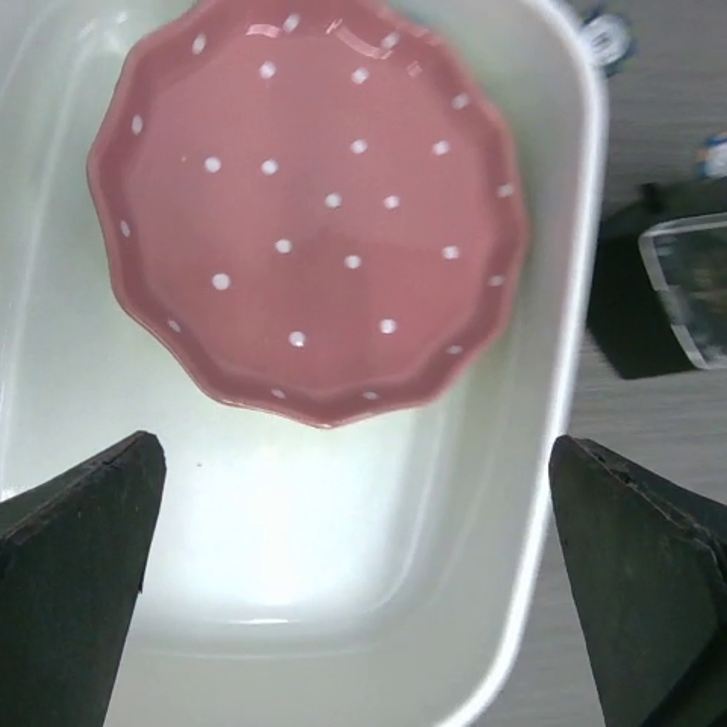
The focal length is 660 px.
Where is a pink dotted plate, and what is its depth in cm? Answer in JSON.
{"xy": [305, 182], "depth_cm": 29.5}
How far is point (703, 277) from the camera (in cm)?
31.1
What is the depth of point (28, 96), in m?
0.294
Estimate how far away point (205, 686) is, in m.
0.304
